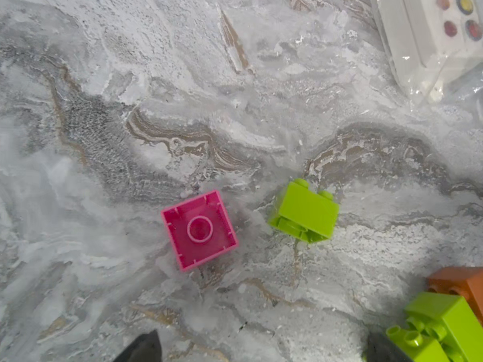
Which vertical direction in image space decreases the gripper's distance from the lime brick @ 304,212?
Up.
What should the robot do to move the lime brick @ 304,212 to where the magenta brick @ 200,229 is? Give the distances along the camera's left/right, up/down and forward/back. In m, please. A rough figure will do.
0.06 meters to the left, 0.01 meters down, 0.00 meters forward.
